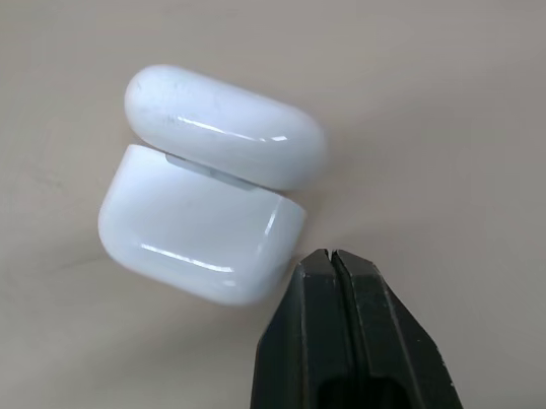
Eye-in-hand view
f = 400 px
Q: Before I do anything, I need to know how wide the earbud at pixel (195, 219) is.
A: Around 4.7 cm across.
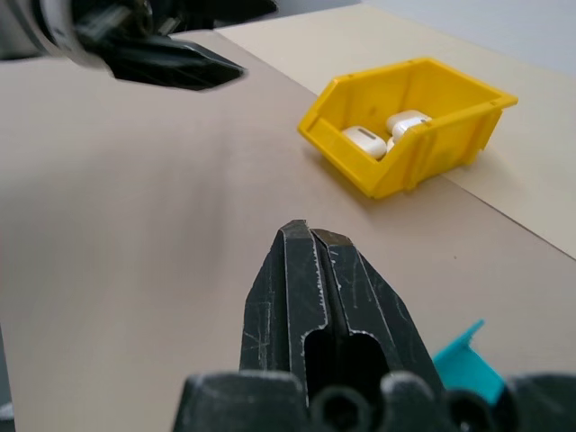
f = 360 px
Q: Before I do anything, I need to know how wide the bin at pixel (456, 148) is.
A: Around 14.6 cm across.
